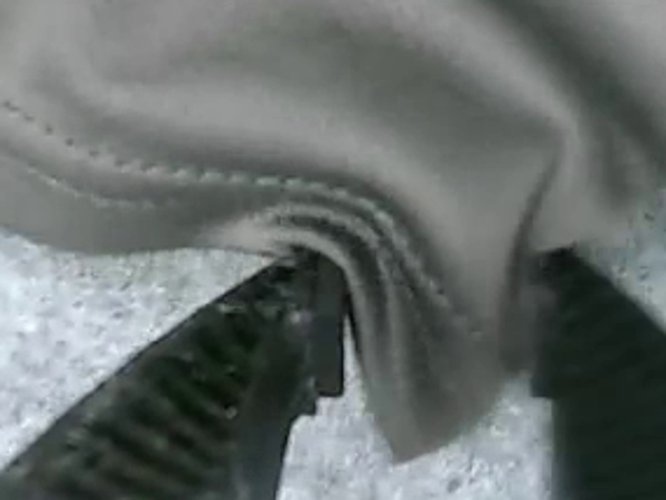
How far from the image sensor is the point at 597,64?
13.0 cm

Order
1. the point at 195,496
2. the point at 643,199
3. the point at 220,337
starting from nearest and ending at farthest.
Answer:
the point at 195,496 < the point at 220,337 < the point at 643,199

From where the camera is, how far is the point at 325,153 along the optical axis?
0.442ft

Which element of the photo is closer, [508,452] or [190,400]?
[190,400]

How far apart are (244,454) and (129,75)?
53 millimetres

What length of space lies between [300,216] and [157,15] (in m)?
0.031

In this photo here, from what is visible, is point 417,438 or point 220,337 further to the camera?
point 417,438

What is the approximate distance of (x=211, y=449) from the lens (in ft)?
0.330

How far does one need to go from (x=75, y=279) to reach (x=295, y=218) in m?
0.036

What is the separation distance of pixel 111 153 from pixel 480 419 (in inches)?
2.68

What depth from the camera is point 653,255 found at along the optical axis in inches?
6.15

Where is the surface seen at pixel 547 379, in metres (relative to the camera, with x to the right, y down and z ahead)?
(0.023, 0.014, 0.112)

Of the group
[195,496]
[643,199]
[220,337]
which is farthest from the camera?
[643,199]

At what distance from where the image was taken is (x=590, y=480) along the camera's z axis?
0.096 metres

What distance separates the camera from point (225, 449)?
0.331 feet

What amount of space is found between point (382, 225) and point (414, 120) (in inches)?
0.58

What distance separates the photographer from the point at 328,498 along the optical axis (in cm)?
16.8

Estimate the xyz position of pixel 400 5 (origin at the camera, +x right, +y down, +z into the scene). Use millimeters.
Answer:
(8, -30, 128)

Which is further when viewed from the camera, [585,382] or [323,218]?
[323,218]

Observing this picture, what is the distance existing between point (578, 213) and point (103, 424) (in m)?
0.068

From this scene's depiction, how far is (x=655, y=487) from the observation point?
9.5cm

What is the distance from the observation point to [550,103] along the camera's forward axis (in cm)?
13.2

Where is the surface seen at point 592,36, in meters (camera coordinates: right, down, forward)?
(0.032, -0.026, 0.128)
